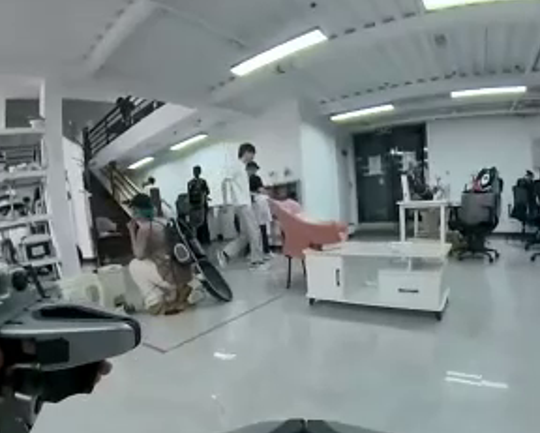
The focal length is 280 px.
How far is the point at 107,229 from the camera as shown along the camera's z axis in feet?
16.416

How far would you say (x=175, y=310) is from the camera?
2.338 m

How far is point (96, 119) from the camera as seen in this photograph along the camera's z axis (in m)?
7.692

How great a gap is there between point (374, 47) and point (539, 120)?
3.778 meters

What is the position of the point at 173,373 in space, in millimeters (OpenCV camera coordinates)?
(-528, 788, 1300)

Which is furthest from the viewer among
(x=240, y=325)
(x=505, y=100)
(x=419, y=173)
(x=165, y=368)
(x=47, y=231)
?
(x=505, y=100)

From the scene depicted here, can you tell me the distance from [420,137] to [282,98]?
2830 millimetres

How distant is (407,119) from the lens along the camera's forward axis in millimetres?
5468

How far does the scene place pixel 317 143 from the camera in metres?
5.558

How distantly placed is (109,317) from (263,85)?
5.158 metres

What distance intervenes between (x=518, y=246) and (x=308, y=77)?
450.3 centimetres

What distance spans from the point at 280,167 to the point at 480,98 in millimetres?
4032

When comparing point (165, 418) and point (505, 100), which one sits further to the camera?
point (505, 100)

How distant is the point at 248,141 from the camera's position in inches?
229.45

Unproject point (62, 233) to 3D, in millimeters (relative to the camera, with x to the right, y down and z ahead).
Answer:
(-2282, 82, 2861)

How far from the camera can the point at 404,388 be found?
90.9 centimetres

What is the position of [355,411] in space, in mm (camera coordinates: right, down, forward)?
(302, 702, 834)

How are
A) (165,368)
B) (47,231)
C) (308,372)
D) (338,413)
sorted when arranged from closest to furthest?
(338,413) < (308,372) < (165,368) < (47,231)

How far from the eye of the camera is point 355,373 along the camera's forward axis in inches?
42.61

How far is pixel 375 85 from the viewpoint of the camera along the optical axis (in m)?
4.876

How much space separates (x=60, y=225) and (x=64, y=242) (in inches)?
7.37

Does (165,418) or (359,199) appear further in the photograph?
(359,199)
